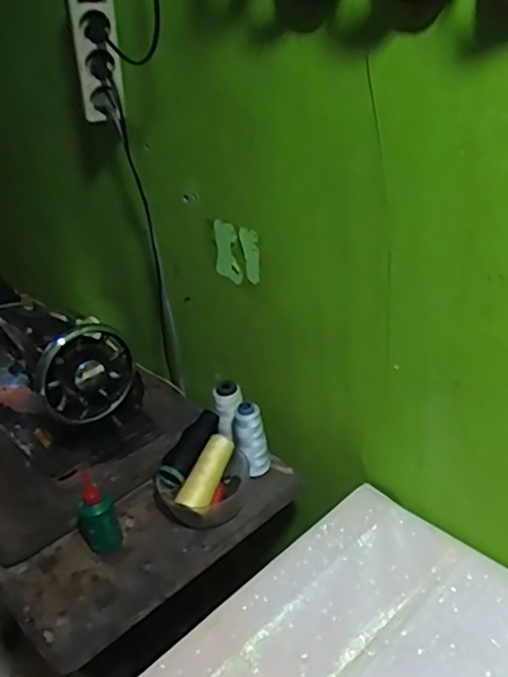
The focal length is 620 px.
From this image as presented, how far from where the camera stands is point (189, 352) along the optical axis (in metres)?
1.066

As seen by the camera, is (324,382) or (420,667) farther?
(324,382)

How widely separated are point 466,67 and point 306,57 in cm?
18.8

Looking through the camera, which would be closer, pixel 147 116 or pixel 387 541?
pixel 387 541

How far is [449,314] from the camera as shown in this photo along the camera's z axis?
0.610 meters

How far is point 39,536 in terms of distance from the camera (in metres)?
0.820

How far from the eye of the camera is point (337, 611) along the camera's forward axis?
66.7 cm

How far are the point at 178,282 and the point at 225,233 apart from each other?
0.184 m

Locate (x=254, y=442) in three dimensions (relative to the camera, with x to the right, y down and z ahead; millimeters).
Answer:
(2, 144, 848)

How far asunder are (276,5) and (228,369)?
58.6cm

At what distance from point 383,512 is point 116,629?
349mm

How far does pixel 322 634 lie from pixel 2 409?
2.172ft

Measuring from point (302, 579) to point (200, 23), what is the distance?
62.6cm

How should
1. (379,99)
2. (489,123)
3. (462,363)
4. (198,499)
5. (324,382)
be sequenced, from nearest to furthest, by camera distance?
(489,123)
(379,99)
(462,363)
(198,499)
(324,382)

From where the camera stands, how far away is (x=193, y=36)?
704 millimetres

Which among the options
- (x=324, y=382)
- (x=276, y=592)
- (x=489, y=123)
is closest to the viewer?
(x=489, y=123)

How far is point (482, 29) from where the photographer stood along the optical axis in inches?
18.27

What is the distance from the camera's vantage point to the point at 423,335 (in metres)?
0.651

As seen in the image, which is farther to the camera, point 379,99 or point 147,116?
point 147,116

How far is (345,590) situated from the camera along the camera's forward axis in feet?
2.252

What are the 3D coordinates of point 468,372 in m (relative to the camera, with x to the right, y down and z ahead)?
(0.220, 0.035, 0.621)

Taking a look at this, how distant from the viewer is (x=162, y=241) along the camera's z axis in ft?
3.099

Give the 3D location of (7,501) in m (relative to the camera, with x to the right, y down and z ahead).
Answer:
(-0.339, 0.226, 0.863)
